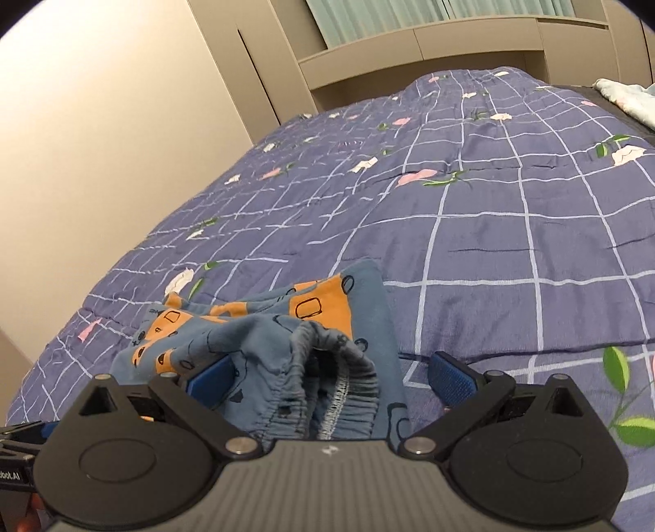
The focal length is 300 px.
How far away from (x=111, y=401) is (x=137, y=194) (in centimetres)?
152.5

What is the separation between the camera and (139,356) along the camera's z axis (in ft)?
0.565

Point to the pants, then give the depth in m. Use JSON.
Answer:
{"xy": [262, 323], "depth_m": 0.126}

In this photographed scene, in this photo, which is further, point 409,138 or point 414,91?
point 414,91

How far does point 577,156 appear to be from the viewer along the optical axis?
8.67 inches

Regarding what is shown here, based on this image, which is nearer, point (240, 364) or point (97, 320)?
point (240, 364)

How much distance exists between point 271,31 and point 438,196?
179.8 centimetres

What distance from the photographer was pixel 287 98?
5.210 ft

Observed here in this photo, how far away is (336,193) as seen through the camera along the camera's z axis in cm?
36.4

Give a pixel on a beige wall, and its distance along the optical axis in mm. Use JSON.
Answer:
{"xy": [102, 164], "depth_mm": 1031}

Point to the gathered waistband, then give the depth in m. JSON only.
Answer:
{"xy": [328, 389], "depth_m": 0.126}

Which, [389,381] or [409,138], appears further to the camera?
[409,138]

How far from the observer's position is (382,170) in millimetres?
348

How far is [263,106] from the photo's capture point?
167.0cm

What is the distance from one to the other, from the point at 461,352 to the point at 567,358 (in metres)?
0.053

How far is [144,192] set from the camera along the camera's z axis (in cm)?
125.0

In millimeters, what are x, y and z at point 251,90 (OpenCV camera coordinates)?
(-505, -1227, 1606)

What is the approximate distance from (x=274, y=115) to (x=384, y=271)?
1.883 metres

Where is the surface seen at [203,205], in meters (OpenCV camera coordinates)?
(-0.263, -0.160, 0.572)

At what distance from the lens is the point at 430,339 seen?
5.64 inches
